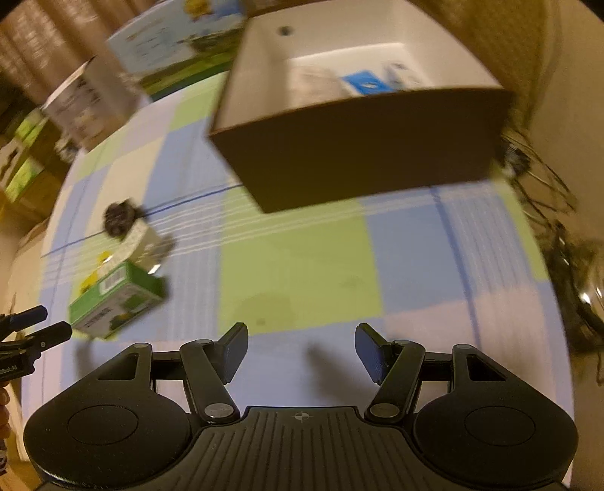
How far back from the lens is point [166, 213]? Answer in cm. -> 34 cm.
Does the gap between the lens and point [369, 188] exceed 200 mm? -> Yes.
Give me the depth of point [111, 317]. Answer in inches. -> 10 in.
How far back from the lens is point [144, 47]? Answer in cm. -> 36 cm.
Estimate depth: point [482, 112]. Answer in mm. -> 161 mm.
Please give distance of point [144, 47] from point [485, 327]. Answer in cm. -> 68 cm.
